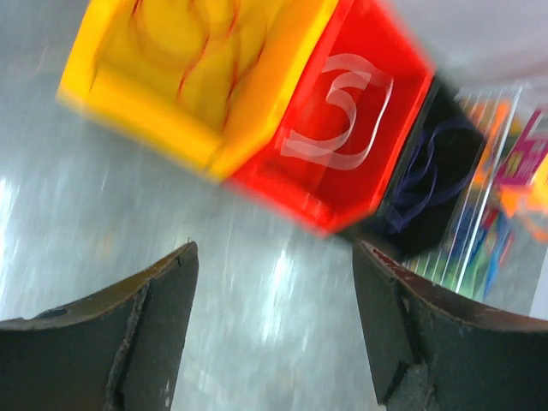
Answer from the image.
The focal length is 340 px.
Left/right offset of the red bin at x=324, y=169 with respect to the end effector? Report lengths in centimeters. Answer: 4.9 cm right to line up with the red bin at x=324, y=169.
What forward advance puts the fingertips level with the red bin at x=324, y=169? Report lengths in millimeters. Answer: It's 171 mm.
